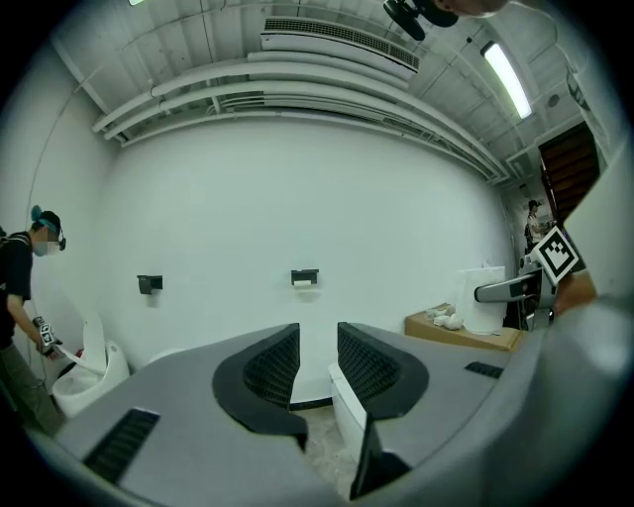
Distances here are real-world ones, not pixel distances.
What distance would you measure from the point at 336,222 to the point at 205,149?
1.360m

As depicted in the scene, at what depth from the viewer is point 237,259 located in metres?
0.962

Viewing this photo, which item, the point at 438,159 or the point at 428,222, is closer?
the point at 428,222

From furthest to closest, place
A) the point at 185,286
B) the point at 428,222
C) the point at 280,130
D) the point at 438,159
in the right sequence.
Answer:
the point at 438,159
the point at 428,222
the point at 280,130
the point at 185,286

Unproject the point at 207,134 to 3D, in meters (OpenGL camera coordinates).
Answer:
(-1.062, 1.140, -1.021)

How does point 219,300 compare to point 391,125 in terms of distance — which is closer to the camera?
point 219,300

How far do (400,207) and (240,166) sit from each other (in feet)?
4.838

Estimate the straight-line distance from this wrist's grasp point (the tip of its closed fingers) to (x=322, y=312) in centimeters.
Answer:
99.3

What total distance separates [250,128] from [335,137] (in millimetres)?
834

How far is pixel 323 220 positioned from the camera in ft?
3.664

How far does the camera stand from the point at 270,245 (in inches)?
40.09

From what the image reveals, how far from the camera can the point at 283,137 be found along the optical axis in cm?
116.2

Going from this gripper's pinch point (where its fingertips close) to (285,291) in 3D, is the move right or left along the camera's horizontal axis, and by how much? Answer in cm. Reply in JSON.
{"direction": "left", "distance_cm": 22.7}

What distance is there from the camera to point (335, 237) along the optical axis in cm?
111.7

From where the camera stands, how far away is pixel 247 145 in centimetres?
108.4

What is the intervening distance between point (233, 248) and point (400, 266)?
1346 millimetres

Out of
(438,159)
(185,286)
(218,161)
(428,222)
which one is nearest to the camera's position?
(185,286)

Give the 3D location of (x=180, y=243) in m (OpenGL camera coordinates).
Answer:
(-1.021, 0.066, -0.886)

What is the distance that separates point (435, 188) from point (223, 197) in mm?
2234

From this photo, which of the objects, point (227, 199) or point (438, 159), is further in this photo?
point (438, 159)

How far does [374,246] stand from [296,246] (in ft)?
2.064

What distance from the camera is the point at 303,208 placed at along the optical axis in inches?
43.30

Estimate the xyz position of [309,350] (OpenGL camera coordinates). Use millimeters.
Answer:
(-59, -714, -970)

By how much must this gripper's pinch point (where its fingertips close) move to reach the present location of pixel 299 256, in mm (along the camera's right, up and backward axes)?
(-135, 17, -936)

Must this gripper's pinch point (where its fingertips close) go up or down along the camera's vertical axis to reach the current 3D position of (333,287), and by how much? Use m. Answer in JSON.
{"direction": "down", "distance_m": 0.207}

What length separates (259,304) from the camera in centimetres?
95.3

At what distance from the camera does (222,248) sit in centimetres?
95.1
